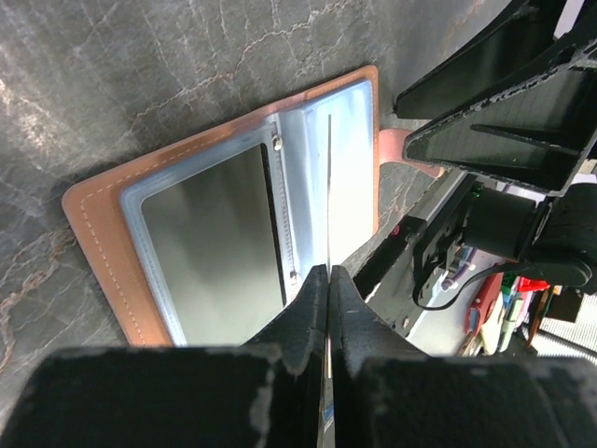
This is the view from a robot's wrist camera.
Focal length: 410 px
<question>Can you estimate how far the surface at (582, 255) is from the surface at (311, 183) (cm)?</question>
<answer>25.2 cm.</answer>
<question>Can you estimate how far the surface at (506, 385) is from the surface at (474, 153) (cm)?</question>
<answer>18.6 cm.</answer>
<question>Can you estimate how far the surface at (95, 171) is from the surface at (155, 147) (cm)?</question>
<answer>1.9 cm.</answer>
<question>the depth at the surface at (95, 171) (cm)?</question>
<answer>12.2 cm.</answer>
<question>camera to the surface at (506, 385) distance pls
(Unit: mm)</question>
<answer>30 mm.</answer>
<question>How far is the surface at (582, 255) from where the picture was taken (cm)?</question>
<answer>30.3 cm.</answer>
